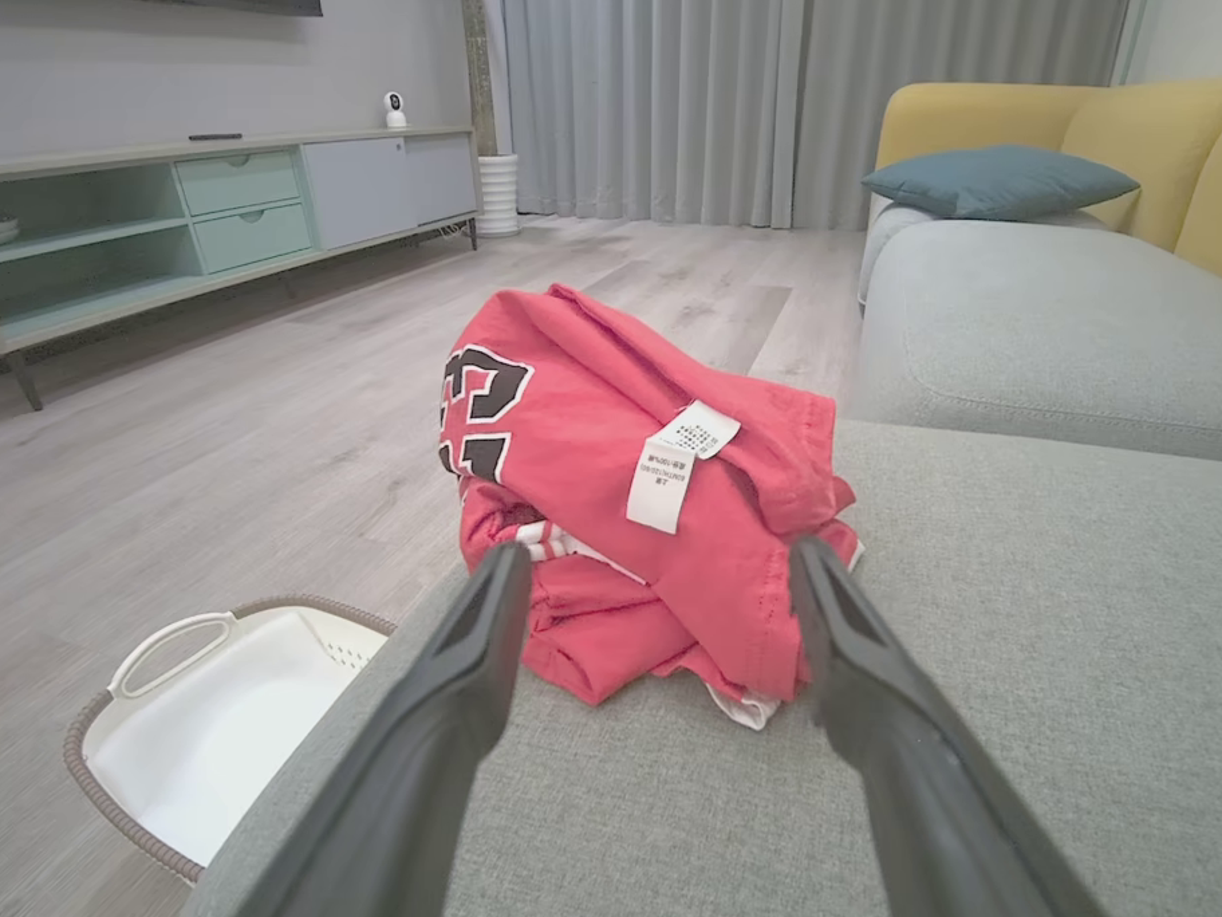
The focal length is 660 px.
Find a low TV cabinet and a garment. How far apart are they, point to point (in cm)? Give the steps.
Low TV cabinet: at (161, 235), depth ≈ 172.8 cm
Garment: at (655, 500), depth ≈ 26.0 cm
Offset in the image plane ≈ 152.8 cm
Depth offset = 172.8 − 26.0 = 146.8 cm
Straight-line distance = √(offset in the image plane² + depth offset²) = √(152.8² + 146.8²) = 211.9 cm
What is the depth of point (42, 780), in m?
0.641
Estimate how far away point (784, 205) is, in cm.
354.3
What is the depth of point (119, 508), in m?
1.087
